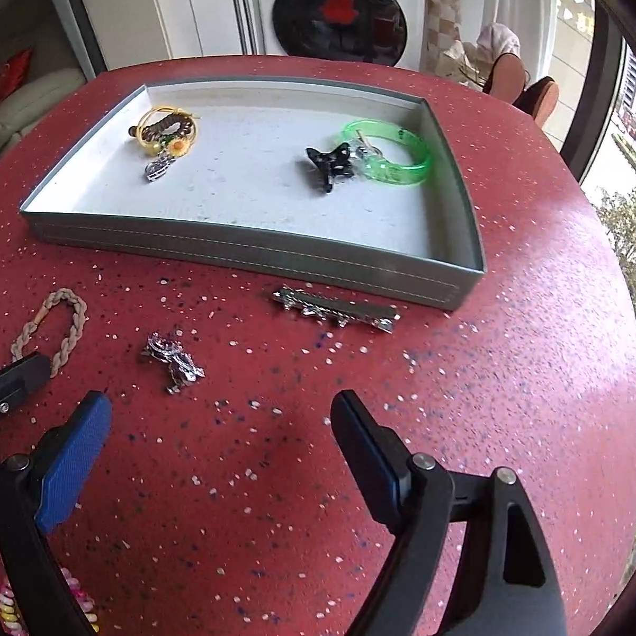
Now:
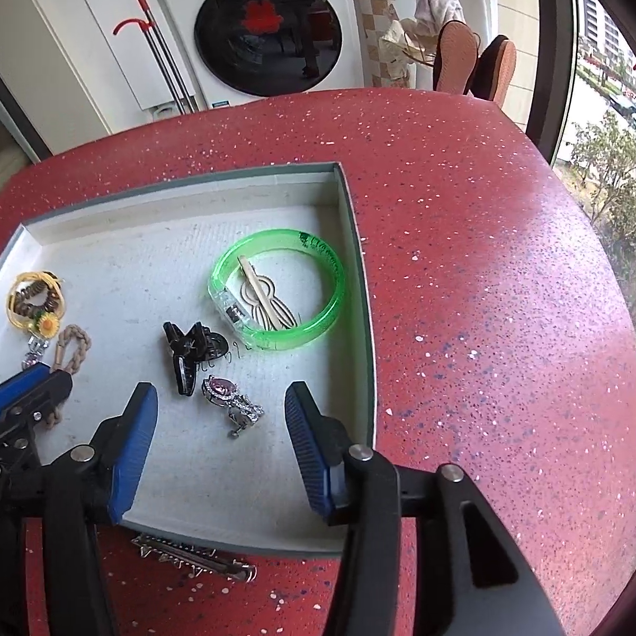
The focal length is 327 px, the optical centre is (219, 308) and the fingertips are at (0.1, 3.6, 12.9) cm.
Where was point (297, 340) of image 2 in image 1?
[404, 177]
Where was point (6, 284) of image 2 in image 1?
[123, 123]
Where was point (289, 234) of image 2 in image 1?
[391, 128]
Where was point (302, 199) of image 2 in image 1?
[393, 118]
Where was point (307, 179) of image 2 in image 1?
[401, 104]
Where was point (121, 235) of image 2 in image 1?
[244, 109]
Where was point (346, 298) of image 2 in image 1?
[432, 169]
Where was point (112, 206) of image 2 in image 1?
[242, 84]
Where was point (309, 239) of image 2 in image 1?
[405, 134]
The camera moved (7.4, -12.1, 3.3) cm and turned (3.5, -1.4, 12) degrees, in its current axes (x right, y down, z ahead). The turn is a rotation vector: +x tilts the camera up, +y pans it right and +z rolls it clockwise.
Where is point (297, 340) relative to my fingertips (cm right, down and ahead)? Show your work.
Same point in image 1: (404, 177)
Lens distortion: too large to triangulate
Depth ≈ 15.7 cm
Right of the camera ≈ 3.9 cm
Down from the camera ≈ 1.6 cm
Offset = (right, down, depth) − fingertips = (3.9, 1.6, 15.7) − (0.1, 3.6, 12.9) = (3.8, -2.0, 2.8) cm
Would closing now pinch that exact spot? no
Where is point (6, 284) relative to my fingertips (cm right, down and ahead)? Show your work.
Same point in image 1: (123, 123)
Lens distortion: too large to triangulate
Depth ≈ 25.6 cm
Right of the camera ≈ -19.8 cm
Down from the camera ≈ -2.2 cm
Offset = (right, down, depth) − fingertips = (-19.8, -2.2, 25.6) − (0.1, 3.6, 12.9) = (-19.9, -5.8, 12.7) cm
Would closing now pinch that exact spot? no
